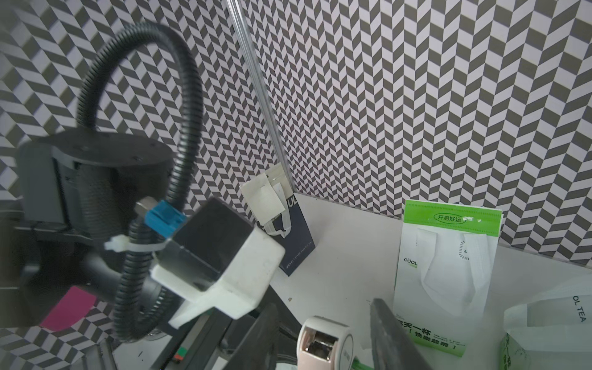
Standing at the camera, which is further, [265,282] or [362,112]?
[362,112]

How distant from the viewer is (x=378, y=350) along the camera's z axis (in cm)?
7.8

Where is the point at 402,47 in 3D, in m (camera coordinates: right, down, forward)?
(0.194, -0.284, 0.431)

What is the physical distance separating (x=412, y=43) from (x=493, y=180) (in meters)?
0.324

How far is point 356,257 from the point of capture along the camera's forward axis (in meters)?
0.580

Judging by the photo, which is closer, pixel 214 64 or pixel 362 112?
pixel 362 112

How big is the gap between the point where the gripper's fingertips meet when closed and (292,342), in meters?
0.085

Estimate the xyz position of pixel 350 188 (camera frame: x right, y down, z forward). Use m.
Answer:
(0.142, -0.013, 0.712)

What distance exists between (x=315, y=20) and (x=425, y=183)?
18.66 inches

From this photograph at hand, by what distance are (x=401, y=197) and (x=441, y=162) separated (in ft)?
0.480

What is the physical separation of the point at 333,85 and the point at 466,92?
0.303 meters

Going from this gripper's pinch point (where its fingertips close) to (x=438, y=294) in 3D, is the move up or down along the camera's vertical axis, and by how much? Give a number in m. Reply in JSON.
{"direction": "down", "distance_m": 0.080}

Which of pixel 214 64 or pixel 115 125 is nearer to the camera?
pixel 115 125

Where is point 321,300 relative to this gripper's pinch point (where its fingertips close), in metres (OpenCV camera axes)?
(0.023, 0.191, 0.401)

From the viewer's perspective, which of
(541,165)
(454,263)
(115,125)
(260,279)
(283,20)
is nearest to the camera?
(260,279)

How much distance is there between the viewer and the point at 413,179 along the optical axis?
21.95 inches

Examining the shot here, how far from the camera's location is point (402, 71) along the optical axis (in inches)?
17.83

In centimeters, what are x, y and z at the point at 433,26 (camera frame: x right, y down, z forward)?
(23.1, -29.1, 38.7)

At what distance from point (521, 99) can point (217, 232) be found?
52.5 centimetres

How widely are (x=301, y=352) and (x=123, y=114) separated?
2.052 feet

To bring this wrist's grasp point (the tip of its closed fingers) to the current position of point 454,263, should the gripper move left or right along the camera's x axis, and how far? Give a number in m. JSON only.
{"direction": "right", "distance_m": 0.186}

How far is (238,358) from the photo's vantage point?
0.061 meters

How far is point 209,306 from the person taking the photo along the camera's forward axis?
0.315ft

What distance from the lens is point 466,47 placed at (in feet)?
1.230

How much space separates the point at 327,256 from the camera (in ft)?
1.971

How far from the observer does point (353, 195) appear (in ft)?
2.368

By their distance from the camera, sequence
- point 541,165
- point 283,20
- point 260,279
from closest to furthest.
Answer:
1. point 260,279
2. point 541,165
3. point 283,20
